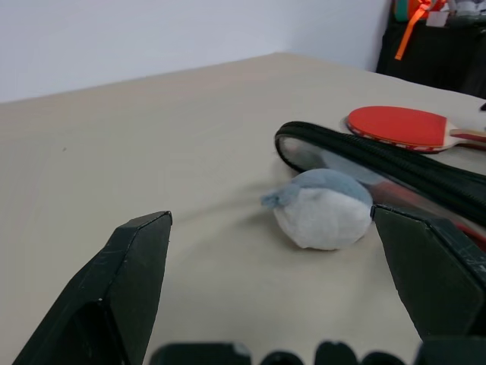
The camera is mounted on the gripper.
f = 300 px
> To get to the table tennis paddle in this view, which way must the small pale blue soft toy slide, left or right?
Right.
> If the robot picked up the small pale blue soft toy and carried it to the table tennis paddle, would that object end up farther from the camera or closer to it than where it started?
Farther.
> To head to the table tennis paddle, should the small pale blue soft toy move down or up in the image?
Up.
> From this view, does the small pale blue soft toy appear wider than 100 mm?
No.
